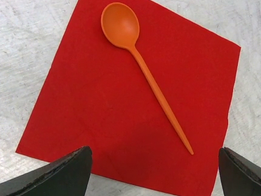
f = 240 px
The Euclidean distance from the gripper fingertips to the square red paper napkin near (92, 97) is 0.115 meters.
